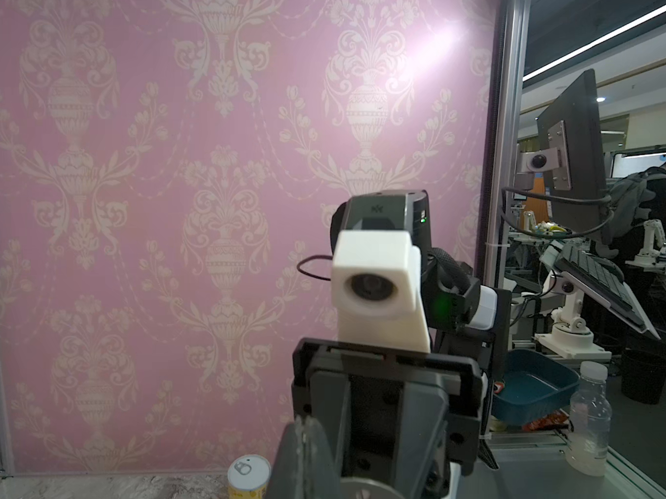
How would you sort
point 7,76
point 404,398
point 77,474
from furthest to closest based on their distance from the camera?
1. point 77,474
2. point 7,76
3. point 404,398

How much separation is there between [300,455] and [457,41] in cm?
74.7

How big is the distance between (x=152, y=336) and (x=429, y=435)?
2.156ft

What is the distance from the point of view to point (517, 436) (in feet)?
2.60

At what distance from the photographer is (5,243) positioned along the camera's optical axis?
583 millimetres

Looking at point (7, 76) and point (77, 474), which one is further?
point (77, 474)

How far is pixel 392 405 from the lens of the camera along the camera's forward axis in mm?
174

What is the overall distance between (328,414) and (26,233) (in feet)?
2.42

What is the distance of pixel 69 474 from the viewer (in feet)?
1.96

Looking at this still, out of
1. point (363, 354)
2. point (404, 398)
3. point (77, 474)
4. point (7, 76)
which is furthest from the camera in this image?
point (77, 474)

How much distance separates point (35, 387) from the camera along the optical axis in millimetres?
627

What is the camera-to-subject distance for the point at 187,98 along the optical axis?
0.60 m

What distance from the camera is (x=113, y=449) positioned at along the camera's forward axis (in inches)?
26.25

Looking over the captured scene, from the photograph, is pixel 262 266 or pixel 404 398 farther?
pixel 262 266

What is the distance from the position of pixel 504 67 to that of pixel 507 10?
0.09 metres

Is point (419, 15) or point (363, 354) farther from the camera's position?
point (419, 15)

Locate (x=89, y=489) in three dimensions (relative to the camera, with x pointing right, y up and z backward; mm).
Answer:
(-454, -417, -572)

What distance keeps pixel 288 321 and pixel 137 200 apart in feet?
1.23

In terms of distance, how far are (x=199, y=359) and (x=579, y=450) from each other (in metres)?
0.79

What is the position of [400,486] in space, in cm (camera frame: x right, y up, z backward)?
(2.6, -8.8, -13.3)

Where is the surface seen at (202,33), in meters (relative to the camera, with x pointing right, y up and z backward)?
(-0.241, 0.370, -0.586)

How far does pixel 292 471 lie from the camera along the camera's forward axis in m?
0.07

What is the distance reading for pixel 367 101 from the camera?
0.64 meters
